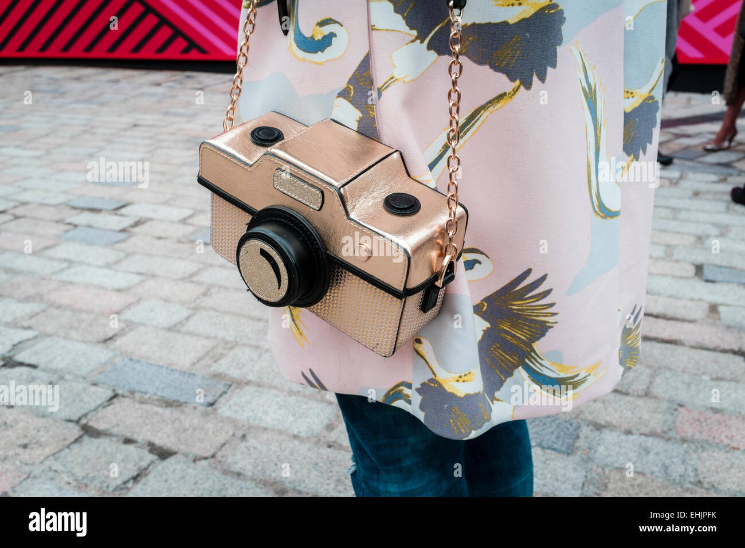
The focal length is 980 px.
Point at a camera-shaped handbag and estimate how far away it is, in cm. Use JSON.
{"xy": [330, 227], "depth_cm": 66.1}
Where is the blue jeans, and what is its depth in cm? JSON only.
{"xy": [431, 456], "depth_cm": 77.2}
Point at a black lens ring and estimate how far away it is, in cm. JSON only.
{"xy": [306, 239], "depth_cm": 66.3}
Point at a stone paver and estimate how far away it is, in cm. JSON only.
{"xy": [164, 426], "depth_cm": 139.4}
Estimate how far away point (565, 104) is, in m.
0.68
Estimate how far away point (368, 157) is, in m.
0.67
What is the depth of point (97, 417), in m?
1.42
